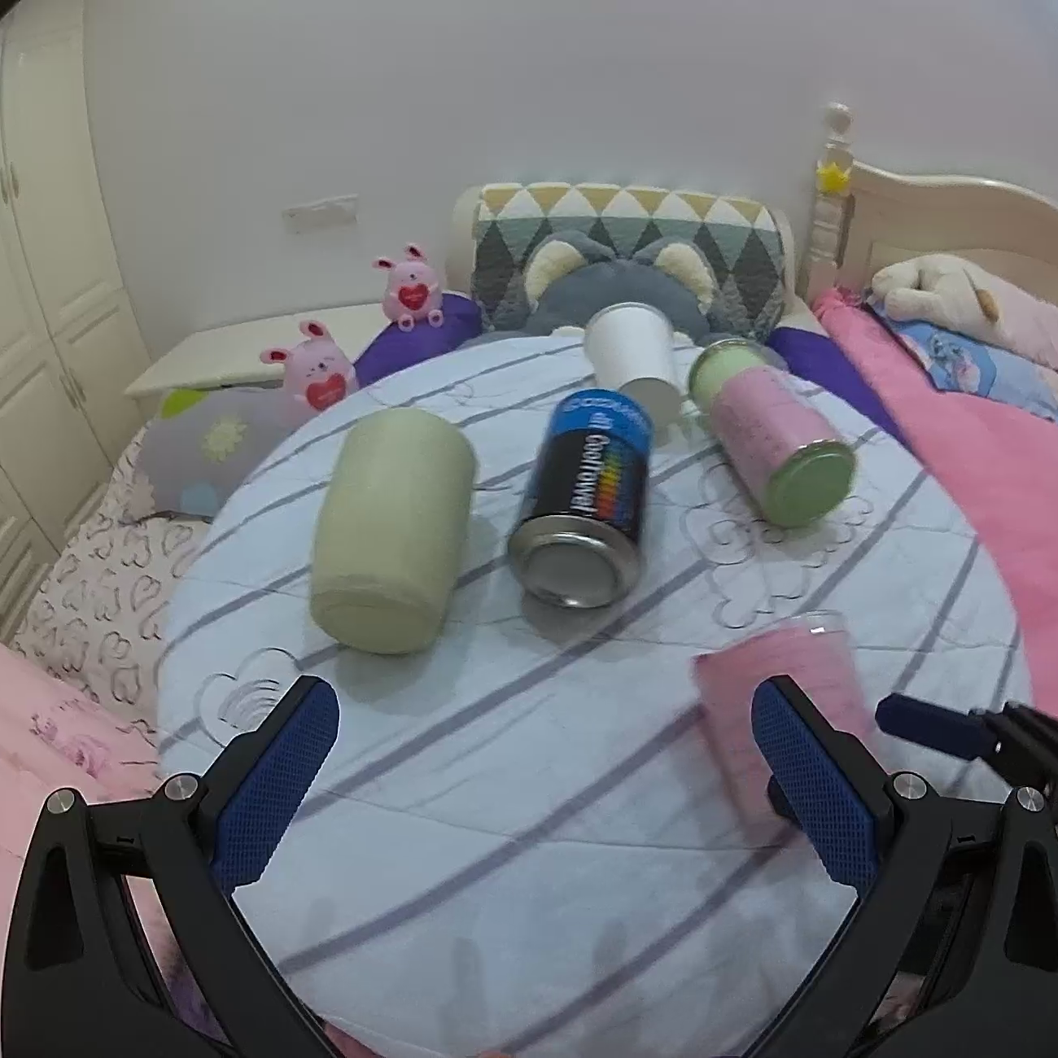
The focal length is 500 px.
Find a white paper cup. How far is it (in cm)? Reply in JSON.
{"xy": [635, 359], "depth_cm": 32.4}
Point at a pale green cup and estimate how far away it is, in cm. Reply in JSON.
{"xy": [395, 530], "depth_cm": 20.7}
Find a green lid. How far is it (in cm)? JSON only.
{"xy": [813, 486], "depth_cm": 25.4}
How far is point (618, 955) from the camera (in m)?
0.132
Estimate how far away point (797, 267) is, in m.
0.995
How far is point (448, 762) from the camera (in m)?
0.190
